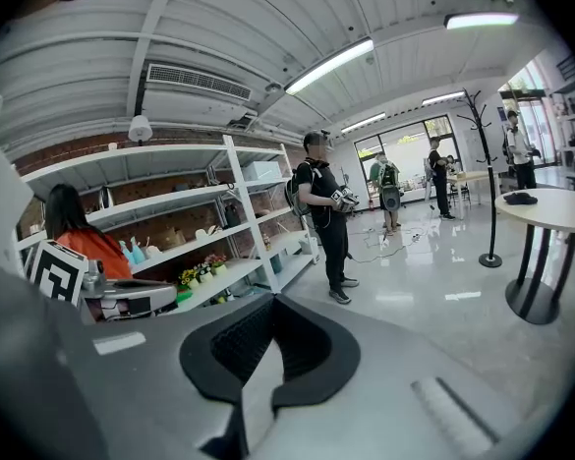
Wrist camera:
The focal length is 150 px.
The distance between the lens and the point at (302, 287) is 185 centimetres.
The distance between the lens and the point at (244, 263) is 157 centimetres.
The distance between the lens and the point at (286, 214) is 303 centimetres.
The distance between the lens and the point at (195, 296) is 104 centimetres.
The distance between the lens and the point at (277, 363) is 93 centimetres.
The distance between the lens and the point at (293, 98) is 217 centimetres.
